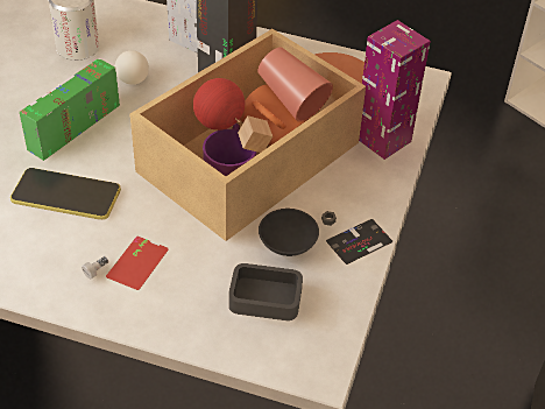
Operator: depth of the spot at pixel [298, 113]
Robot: 1.48 metres
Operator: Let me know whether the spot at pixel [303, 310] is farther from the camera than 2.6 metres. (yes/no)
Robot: no
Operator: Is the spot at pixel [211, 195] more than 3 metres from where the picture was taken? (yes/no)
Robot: no
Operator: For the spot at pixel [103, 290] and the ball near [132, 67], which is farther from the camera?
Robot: the ball near [132, 67]
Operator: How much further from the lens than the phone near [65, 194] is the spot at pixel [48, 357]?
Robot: 0.81 metres
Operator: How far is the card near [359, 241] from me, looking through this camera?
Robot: 1.42 metres
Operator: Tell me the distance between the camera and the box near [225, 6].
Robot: 1.51 metres
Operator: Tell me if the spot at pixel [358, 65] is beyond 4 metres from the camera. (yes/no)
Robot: no
